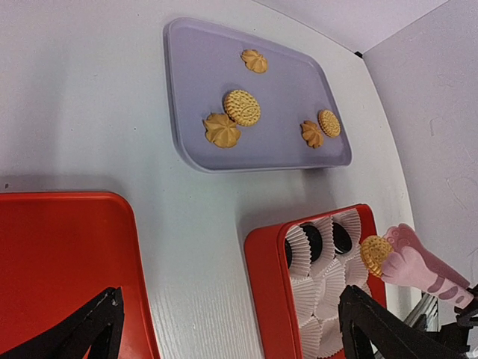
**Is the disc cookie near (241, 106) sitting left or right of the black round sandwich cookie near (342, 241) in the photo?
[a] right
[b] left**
b

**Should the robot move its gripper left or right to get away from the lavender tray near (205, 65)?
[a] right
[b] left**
a

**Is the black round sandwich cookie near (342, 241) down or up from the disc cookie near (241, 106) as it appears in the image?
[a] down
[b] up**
a

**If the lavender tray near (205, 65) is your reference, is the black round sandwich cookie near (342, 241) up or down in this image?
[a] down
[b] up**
a

